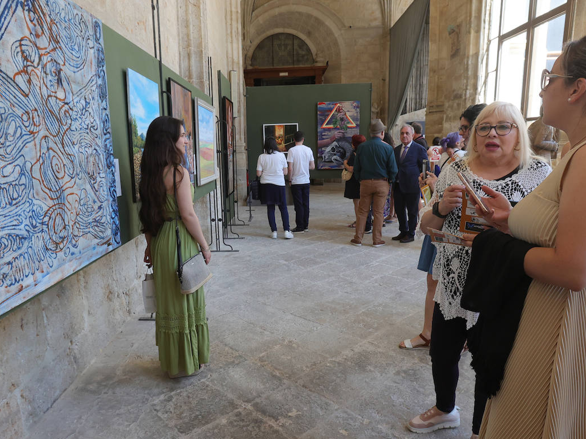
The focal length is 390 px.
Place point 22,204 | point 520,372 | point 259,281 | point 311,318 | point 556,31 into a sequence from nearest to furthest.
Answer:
point 520,372, point 22,204, point 311,318, point 259,281, point 556,31

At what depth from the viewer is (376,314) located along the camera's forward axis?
3678 millimetres

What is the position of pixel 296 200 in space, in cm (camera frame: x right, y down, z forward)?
(7, -36, 721)

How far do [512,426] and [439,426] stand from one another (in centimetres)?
107

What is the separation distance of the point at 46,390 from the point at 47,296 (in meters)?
0.55

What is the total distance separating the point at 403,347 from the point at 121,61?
10.1ft

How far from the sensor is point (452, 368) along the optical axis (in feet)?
6.66

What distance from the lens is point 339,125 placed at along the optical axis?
11.1 metres

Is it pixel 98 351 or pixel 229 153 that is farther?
pixel 229 153

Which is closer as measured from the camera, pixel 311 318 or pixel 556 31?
pixel 311 318

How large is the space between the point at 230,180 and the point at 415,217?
403cm

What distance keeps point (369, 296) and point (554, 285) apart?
312cm

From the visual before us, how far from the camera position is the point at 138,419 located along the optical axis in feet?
7.46

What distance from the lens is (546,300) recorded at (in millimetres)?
1145

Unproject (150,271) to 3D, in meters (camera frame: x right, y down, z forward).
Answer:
(-1.52, 0.55, 4.18)

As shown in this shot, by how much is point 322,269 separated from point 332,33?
14.4 metres

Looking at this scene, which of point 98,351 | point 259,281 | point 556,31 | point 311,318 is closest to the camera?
point 98,351

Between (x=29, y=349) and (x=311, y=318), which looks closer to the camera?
(x=29, y=349)

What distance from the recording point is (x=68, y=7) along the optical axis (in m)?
2.16

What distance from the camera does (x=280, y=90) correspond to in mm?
11124

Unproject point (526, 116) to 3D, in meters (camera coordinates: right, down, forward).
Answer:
(4.51, -2.00, 7.52)

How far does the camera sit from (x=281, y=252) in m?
5.89

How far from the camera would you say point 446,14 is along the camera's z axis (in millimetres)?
9826
